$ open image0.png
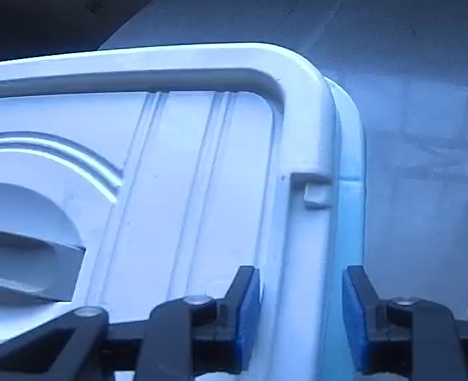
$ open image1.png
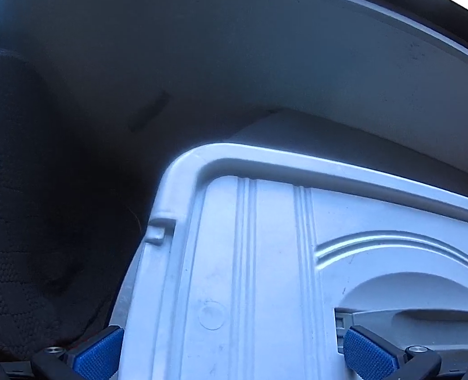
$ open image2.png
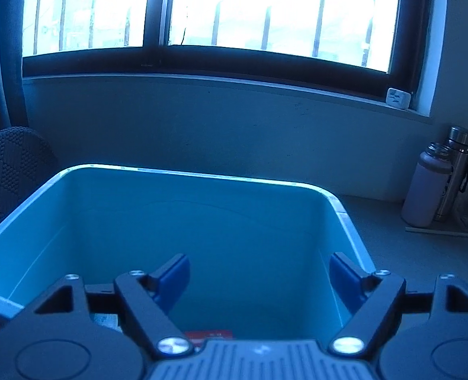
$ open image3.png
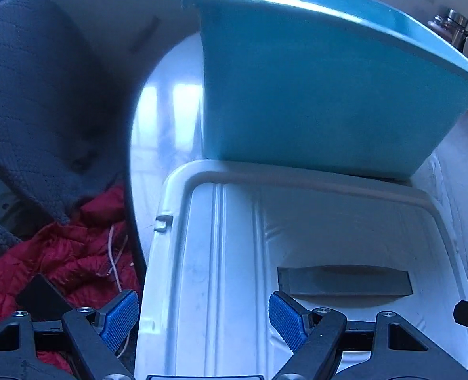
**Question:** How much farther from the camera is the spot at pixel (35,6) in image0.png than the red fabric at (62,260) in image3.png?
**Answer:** 37.6 cm.

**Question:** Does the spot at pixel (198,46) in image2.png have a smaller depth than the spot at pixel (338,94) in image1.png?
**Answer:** No.

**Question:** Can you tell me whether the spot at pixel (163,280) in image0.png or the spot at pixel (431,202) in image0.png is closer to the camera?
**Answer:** The spot at pixel (163,280) in image0.png.

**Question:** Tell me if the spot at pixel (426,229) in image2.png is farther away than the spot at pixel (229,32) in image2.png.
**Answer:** No.

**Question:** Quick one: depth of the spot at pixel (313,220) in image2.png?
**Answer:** 33.6 cm.

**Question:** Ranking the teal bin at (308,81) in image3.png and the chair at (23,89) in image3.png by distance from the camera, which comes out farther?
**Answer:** The chair.

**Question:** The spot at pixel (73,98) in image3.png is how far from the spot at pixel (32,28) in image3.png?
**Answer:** 22.5 cm.

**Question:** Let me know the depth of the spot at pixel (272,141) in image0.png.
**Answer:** 19.4 cm.

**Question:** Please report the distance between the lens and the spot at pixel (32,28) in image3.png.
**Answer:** 50.9 cm.

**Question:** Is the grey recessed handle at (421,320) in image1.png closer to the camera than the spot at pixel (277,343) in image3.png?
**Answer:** Yes.

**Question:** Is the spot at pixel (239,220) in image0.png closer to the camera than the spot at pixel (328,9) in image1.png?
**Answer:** Yes.

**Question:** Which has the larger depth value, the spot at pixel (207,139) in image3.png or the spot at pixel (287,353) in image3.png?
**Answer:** The spot at pixel (207,139) in image3.png.

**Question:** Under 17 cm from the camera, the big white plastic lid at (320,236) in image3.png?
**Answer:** No.

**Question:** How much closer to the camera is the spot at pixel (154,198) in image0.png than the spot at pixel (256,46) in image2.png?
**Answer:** 59.5 cm.

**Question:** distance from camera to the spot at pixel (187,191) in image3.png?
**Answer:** 26.1 cm.

